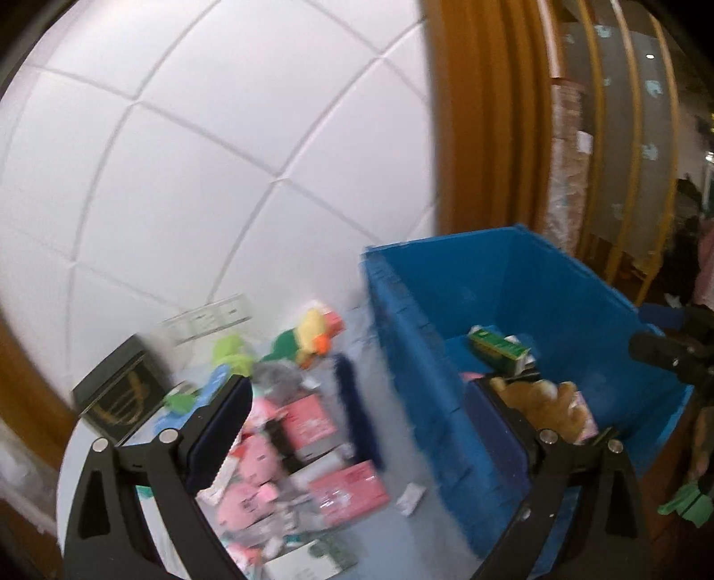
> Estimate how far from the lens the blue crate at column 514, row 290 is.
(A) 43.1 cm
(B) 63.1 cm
B
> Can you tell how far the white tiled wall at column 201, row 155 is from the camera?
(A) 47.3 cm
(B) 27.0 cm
A
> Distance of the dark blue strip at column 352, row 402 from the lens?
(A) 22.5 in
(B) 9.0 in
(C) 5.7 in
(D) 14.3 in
A
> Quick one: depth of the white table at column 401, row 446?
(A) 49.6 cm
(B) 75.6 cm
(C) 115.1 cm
A
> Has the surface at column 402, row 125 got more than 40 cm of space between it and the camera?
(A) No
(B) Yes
B
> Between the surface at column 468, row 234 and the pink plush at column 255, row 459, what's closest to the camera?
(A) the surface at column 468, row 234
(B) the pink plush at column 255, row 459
B
